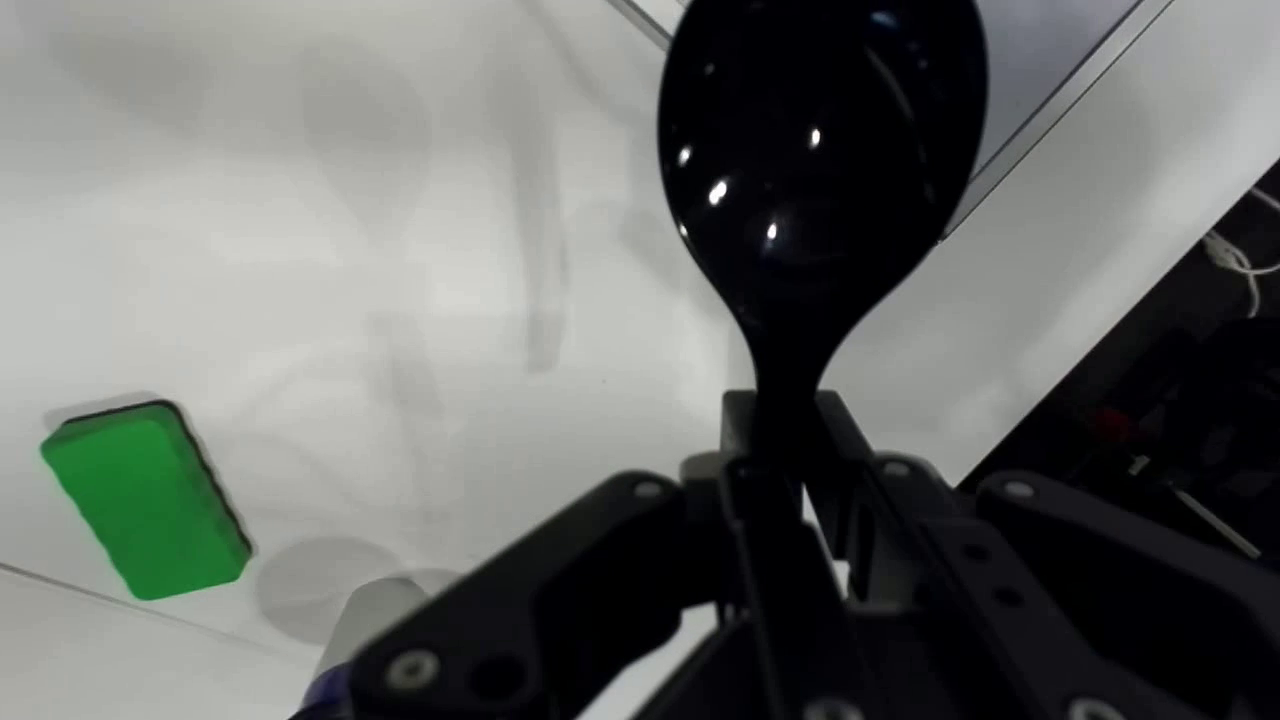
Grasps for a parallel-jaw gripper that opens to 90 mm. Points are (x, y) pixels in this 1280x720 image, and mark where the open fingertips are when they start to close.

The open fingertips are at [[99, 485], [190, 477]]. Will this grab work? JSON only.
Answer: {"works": false, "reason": "too_narrow"}

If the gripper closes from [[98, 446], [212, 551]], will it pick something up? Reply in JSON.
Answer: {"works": false, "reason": "too_narrow"}

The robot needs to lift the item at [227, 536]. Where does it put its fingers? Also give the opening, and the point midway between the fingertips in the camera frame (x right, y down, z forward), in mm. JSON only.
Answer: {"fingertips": [[98, 549], [225, 468]], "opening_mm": 82, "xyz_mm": [-245, 74, 372]}

